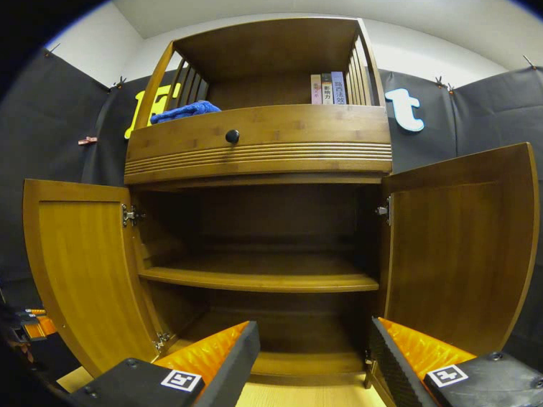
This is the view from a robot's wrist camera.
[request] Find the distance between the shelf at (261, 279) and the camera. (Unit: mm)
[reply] 452 mm
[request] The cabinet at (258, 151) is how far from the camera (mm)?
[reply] 407 mm
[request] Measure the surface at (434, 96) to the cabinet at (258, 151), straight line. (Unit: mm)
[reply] 1215 mm
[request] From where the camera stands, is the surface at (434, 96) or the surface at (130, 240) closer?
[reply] The surface at (130, 240)
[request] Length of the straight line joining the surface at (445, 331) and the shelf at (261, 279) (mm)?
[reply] 359 mm
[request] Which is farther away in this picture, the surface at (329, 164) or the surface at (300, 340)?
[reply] The surface at (300, 340)
